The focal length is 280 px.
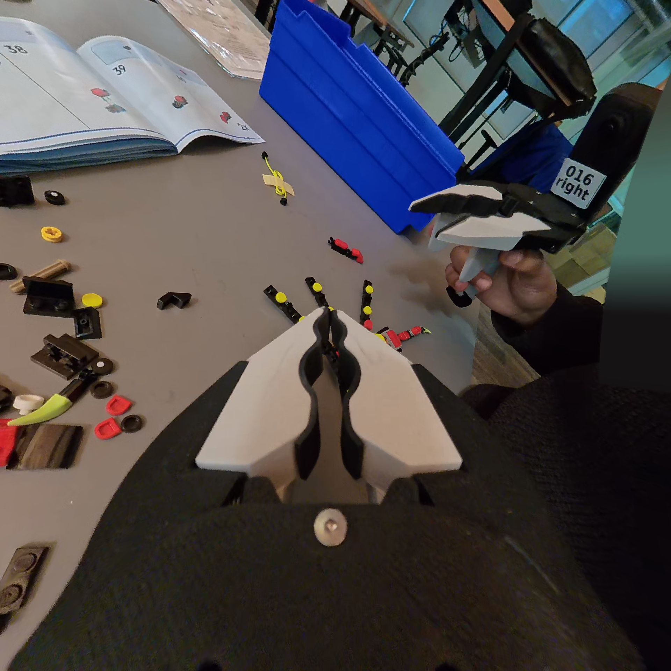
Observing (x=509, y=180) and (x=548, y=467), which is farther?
(x=509, y=180)

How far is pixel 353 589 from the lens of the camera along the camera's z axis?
4.3 centimetres

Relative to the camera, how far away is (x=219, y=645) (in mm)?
38

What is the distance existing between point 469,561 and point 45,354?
168 mm

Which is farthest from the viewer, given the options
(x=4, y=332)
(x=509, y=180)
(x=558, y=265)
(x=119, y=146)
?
(x=558, y=265)

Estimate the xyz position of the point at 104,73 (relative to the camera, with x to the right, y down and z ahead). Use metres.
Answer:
(-0.182, -0.207, 0.222)

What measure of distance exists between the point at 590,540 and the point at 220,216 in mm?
321

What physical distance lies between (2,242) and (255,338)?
128 mm

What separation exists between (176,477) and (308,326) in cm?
6.8

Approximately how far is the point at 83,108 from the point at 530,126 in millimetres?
2728

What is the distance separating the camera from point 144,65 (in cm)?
23.6

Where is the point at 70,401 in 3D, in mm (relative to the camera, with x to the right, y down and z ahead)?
(-112, 28, 119)

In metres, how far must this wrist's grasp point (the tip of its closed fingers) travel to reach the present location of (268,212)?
0.165

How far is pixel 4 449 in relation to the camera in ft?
0.333

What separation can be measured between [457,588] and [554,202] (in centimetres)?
32.1

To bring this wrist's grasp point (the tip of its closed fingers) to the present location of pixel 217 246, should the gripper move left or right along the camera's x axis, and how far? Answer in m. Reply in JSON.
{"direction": "left", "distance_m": 0.088}

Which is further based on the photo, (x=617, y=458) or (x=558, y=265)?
(x=558, y=265)

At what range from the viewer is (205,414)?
7.6 cm

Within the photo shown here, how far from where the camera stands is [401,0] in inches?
192.95

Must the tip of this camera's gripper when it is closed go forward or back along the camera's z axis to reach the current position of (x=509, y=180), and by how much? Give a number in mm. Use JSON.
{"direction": "forward", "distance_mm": 1896}

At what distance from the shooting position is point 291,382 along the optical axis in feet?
0.284

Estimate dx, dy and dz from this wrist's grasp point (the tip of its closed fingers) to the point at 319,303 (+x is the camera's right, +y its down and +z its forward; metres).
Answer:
(-0.014, -0.013, 0.087)

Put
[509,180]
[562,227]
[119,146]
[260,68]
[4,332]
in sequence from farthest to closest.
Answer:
[509,180] → [260,68] → [562,227] → [119,146] → [4,332]

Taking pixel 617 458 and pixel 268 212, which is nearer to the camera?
pixel 617 458

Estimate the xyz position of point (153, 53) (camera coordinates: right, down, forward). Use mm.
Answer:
(-166, -257, 256)

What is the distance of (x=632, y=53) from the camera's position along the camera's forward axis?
13.167 feet

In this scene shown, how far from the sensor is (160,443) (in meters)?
0.069
